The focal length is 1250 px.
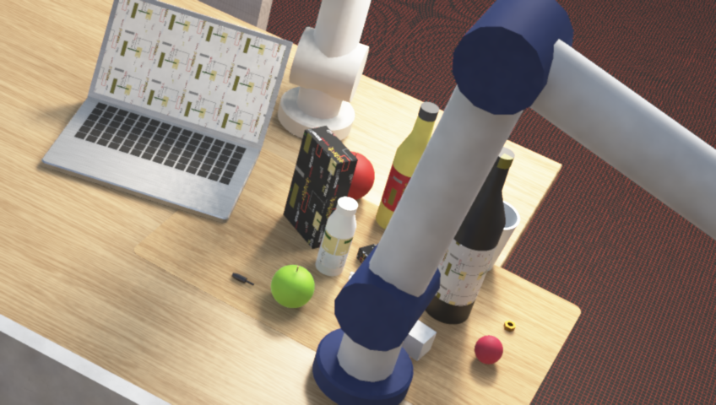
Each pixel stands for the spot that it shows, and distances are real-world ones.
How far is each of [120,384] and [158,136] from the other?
82.9 cm

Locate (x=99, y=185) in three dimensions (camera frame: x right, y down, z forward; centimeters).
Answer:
(-40.8, -2.7, 196.3)

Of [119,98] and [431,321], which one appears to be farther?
[119,98]

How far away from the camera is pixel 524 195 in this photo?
2.218 metres

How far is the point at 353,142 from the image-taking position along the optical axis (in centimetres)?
222.2

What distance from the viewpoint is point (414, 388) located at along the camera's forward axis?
1.774 metres

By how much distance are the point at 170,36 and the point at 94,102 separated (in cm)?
17.2

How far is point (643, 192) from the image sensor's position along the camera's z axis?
151.37 inches

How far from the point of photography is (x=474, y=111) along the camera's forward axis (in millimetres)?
1428

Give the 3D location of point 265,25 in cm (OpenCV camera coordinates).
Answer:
(-23.9, -45.6, 321.7)

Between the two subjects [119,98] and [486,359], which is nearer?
[486,359]

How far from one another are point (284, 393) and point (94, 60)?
82.4 cm

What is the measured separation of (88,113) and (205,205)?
0.285m

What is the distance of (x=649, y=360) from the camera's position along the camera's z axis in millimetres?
3227

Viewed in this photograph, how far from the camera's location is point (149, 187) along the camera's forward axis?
1967 millimetres

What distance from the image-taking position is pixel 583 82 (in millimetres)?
1370

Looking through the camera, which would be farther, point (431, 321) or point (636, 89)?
point (636, 89)
